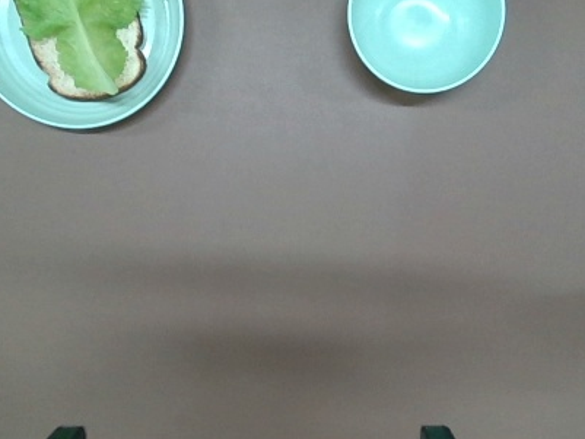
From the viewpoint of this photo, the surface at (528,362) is 57.6 centimeters away.
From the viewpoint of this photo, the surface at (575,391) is 58.1 centimeters away.
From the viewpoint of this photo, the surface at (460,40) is 51.4 centimeters away.
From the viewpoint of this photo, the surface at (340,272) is 56.2 centimeters away.
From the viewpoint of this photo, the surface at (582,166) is 55.3 centimeters away.
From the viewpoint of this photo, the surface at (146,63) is 52.8 centimeters away.
